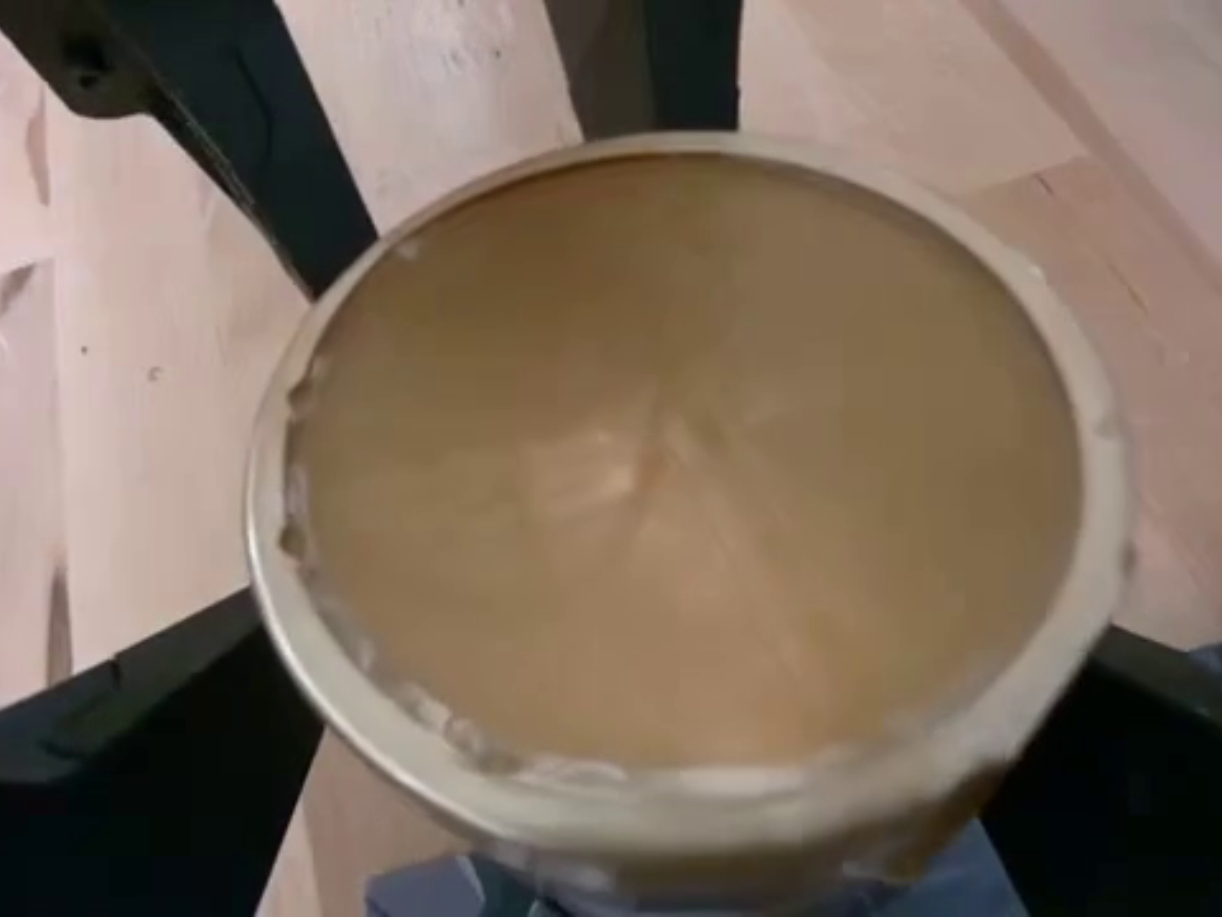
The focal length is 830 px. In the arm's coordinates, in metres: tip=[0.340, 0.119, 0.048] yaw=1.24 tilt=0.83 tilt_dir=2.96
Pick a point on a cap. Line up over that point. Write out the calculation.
Cap: at (686, 459)
Where the gripper would land: (628, 598)
Error right in the picture ≈ 0.009 m
Error up in the picture ≈ 0.003 m
Picture right, in the arm's axes = (cos(yaw), sin(yaw)) = (cos(1.24), sin(1.24)) = (0.325, 0.946)
Picture up, in the arm's axes = (-sin(yaw), cos(yaw)) = (-0.946, 0.325)
Move = error right * picture right + error up * picture up = 0.009 * (0.325, 0.946) + 0.003 * (-0.946, 0.325) = (0.000, 0.009) m
New position = tip + move = (0.340, 0.119) + (0.000, 0.009) = (0.340, 0.128) m
Distance to move = sqrt(0.000^2 + 0.009^2) = 0.009 m
Lined up before moving (within 0.02 m)? 0.009 < 0.02, so yes
